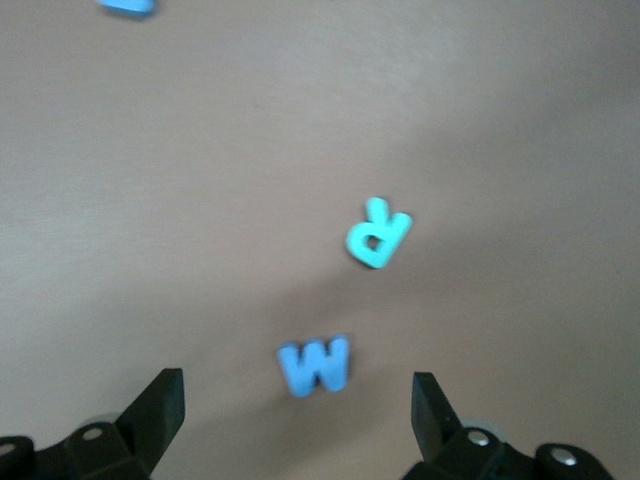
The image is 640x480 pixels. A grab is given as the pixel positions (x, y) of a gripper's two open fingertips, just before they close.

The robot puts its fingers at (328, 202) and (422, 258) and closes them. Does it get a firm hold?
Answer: Yes

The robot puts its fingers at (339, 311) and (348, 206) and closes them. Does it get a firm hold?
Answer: No

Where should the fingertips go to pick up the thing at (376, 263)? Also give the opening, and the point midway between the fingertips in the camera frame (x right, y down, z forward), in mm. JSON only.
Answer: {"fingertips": [[368, 168], [379, 293]], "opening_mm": 70, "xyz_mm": [28, -7, 217]}

